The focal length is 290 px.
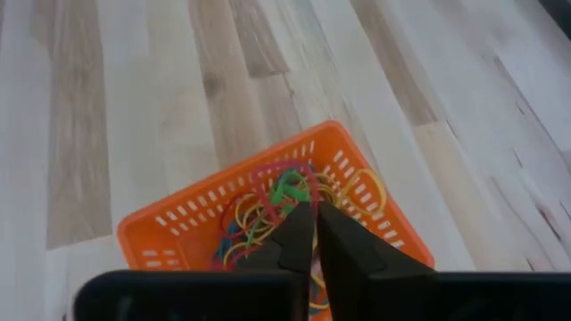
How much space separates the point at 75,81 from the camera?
263 millimetres

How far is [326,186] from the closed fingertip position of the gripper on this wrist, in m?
0.118

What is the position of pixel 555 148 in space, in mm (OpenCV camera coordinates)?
(251, -13, 268)

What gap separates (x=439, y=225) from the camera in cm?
23.5

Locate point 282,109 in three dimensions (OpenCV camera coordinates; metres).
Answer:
(-0.004, -0.049, 0.266)

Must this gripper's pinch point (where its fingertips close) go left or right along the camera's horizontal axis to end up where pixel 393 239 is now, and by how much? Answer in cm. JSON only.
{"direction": "right", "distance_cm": 5.9}

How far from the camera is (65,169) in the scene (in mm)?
232

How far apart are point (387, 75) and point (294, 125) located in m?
0.111

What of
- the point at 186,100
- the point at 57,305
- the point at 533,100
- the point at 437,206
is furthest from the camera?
the point at 533,100

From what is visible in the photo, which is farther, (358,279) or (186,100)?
(186,100)

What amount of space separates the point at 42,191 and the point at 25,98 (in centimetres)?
9.3

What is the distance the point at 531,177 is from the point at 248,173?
25.2cm

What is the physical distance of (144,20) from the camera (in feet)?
0.967

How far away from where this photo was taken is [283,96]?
0.271 m

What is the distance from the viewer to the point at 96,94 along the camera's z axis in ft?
0.853

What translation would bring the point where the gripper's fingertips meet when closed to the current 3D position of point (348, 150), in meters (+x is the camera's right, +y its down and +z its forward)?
(0.031, -0.027, 0.085)

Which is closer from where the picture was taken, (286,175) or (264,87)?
(286,175)

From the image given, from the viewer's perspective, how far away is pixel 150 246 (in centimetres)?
18.1

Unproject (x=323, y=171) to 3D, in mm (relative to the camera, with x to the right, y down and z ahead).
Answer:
(28, 7, 227)

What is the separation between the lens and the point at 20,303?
7.74 inches

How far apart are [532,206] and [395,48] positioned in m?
0.193

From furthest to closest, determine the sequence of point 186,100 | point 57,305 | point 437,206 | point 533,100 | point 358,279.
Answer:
point 533,100 > point 186,100 > point 437,206 > point 57,305 > point 358,279

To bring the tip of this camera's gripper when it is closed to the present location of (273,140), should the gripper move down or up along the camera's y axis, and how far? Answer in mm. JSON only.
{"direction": "up", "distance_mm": 38}

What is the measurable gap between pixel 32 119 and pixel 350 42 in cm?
30.4

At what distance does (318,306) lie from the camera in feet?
0.606

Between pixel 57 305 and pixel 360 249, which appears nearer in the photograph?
pixel 360 249

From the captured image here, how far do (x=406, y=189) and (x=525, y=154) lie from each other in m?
0.124
